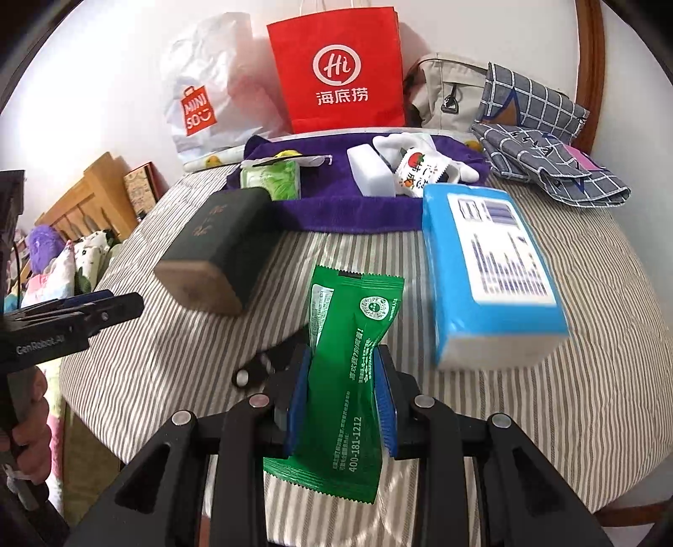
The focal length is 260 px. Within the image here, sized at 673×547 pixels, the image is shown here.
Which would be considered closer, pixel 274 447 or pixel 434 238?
pixel 274 447

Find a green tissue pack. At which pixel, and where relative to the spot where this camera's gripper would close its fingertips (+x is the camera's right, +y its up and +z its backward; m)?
[273, 179], offset (-0.084, 0.165, -0.160)

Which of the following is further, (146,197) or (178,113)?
(146,197)

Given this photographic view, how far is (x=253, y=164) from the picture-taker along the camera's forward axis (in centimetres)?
29.0

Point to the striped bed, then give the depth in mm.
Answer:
[167, 336], 219 mm

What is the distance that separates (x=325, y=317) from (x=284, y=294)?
0.353ft

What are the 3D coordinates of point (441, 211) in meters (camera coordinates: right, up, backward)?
(0.080, 0.059, -0.191)

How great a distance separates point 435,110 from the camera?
38.3 centimetres

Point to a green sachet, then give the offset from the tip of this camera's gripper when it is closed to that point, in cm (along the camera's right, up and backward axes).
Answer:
[344,378], offset (0.0, -0.6, 1.5)

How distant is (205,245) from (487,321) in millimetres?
213

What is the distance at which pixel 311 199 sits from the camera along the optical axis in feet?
0.847

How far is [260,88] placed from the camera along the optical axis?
399mm

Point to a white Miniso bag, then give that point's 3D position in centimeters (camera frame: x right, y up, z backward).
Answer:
[206, 88], at (-25.4, 37.0, -33.0)

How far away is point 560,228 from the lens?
0.810ft

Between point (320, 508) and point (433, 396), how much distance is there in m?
0.111

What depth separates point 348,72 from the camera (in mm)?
347

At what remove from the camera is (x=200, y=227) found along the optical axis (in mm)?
213

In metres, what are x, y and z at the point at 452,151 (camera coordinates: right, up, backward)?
(0.167, 0.202, -0.327)

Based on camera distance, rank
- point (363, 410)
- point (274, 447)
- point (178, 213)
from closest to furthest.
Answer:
point (274, 447) → point (363, 410) → point (178, 213)

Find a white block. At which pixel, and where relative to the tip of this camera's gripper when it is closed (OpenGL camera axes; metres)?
[370, 170], offset (0.029, 0.157, -0.122)

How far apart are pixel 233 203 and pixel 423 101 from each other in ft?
1.340

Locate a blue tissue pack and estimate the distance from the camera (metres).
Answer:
(483, 269), 0.148 metres

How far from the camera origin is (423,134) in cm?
29.8
